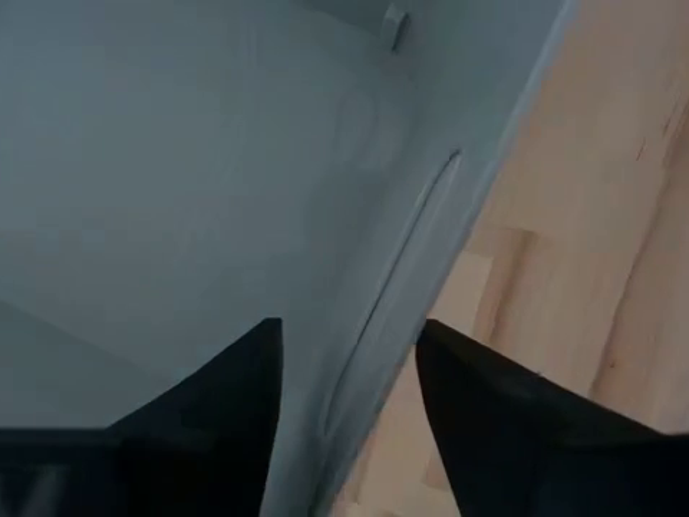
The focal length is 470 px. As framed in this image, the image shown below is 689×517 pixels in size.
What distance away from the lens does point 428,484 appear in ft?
1.14

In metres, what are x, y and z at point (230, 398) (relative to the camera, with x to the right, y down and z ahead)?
(-0.017, 0.021, 0.069)

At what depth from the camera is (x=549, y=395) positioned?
7.1 centimetres

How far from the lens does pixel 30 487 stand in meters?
0.03

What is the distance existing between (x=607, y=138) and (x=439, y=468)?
26.1cm

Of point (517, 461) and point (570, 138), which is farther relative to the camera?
point (570, 138)

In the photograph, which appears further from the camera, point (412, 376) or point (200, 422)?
point (412, 376)

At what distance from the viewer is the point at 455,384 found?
3.39 inches

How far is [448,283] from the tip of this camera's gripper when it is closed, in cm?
23.5

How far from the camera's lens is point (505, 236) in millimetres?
330

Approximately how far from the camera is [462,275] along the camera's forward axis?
1.094 ft

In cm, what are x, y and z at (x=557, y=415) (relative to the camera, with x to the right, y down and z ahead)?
(2.9, 2.1, 6.5)

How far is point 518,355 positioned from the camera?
0.34m

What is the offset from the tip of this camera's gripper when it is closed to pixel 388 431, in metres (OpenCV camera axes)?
(0.029, 0.107, 0.233)

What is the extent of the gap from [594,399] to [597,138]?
18.3cm

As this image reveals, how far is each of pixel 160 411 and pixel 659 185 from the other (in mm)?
363

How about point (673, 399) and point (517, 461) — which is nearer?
point (517, 461)

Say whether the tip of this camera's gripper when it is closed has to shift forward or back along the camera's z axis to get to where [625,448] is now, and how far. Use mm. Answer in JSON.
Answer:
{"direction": "back", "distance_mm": 61}

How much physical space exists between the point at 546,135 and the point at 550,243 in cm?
7.3

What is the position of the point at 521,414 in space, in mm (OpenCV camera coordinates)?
(25, 22, 66)

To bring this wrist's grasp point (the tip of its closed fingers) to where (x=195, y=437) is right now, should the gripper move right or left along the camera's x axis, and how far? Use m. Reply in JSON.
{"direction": "left", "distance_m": 0.021}

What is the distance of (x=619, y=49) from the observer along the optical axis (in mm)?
319

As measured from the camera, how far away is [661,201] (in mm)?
329

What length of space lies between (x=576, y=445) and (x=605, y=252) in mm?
315

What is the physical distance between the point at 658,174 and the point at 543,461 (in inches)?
13.18
